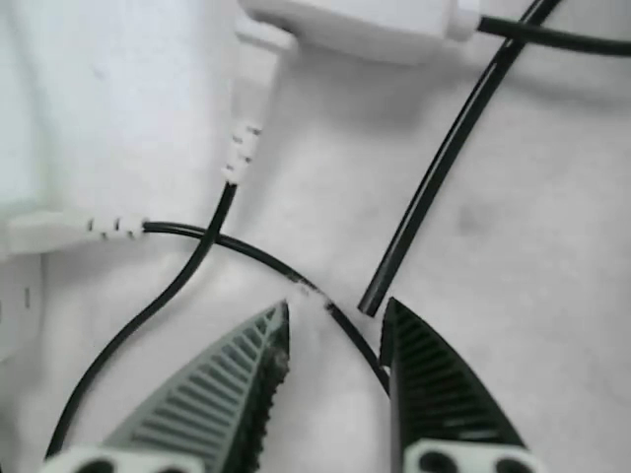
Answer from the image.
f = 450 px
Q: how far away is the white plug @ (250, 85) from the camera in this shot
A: 4.6 inches
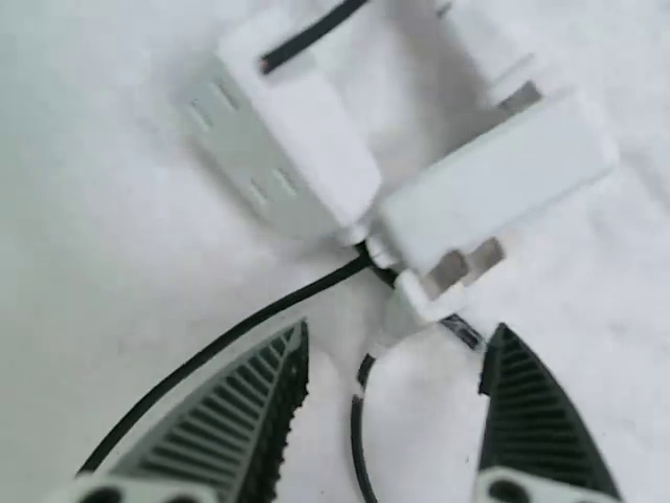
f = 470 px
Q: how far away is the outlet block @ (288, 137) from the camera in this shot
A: 4.5 inches
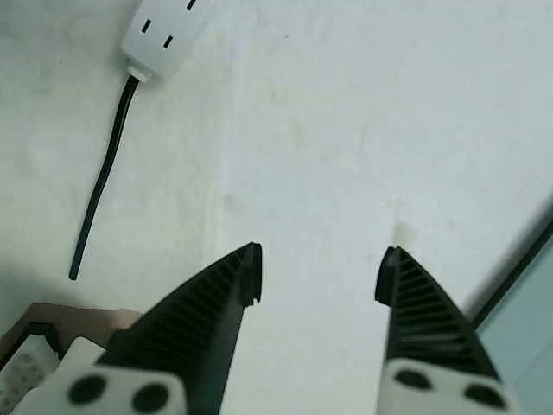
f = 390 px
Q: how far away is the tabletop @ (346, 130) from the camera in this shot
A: 9.4 inches
